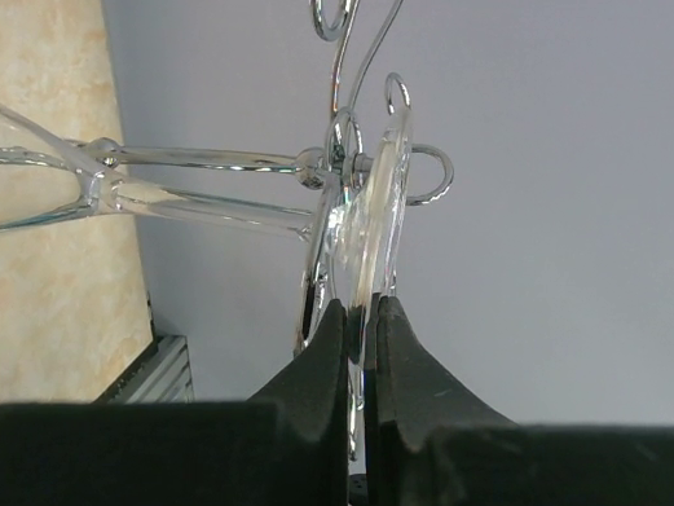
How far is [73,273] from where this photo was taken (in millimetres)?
571

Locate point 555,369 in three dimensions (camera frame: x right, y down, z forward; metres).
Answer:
(0.271, 0.144, 0.682)

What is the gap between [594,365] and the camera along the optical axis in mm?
666

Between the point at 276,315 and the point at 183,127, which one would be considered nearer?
the point at 183,127

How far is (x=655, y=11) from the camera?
506 millimetres

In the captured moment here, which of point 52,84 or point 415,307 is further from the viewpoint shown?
point 415,307

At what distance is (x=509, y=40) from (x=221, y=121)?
33.4 cm

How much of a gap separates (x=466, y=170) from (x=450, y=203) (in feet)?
0.14

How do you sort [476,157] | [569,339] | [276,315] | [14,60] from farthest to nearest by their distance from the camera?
[276,315] → [569,339] → [476,157] → [14,60]

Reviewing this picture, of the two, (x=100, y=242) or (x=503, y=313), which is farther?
(x=503, y=313)

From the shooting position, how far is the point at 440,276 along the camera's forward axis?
2.200 ft

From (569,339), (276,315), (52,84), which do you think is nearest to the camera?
(52,84)

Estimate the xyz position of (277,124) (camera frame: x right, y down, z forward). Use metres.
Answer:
(-0.068, -0.149, 0.648)

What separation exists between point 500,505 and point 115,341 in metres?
0.68

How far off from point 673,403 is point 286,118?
1.889 ft

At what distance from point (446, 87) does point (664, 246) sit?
0.29 metres

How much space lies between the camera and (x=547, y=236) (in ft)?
2.02

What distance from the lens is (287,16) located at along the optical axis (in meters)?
0.60

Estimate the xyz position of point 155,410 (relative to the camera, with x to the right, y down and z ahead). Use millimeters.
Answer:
(-11, 10, 35)

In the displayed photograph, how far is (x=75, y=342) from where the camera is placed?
1.921 feet

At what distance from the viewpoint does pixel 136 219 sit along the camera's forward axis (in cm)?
68.2

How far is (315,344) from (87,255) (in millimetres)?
546

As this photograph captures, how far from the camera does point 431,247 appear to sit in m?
0.66
